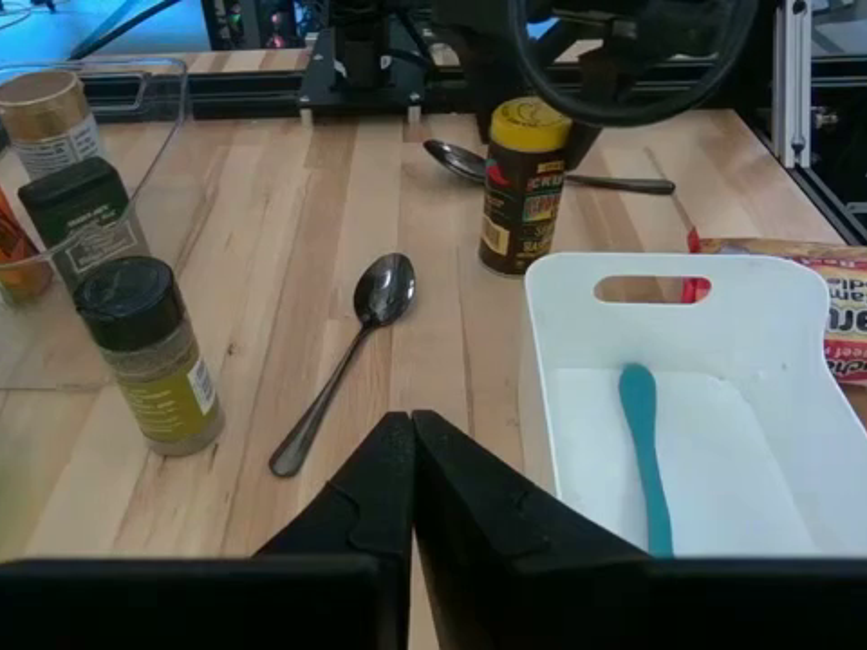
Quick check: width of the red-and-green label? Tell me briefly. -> The red-and-green label: about 4.5 cm.
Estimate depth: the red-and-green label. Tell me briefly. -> Roughly 35.0 cm from the viewpoint.
